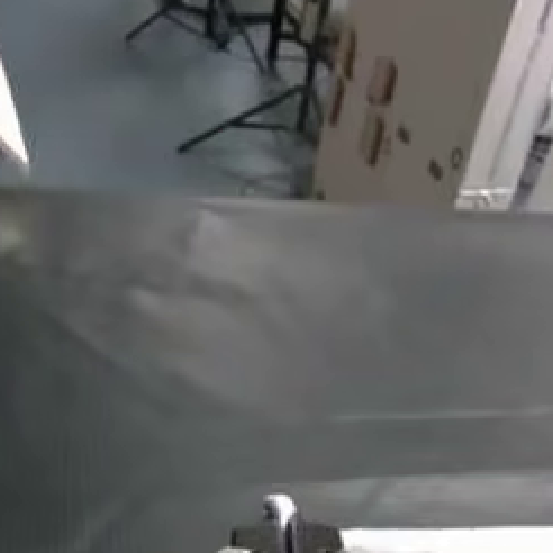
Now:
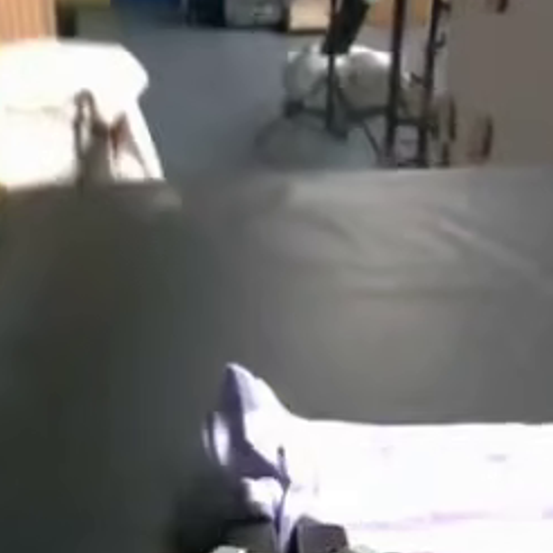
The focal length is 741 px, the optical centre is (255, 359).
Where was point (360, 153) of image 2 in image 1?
[241, 66]
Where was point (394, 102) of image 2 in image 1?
[280, 12]
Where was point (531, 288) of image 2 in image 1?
out of view
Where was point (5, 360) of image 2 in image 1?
out of view
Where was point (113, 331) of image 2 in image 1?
out of view
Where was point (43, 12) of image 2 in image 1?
out of view
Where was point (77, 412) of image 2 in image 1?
out of view
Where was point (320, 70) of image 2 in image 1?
out of view
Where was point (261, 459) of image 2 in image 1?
out of view
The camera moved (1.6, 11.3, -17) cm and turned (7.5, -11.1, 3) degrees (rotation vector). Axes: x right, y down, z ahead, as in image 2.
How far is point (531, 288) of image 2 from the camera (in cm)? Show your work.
In image 1: out of view, so can't triangulate
Depth by eye ≈ 42.5 cm
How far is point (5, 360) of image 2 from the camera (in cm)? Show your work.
In image 1: out of view, so can't triangulate
Depth by eye ≈ 37.1 cm
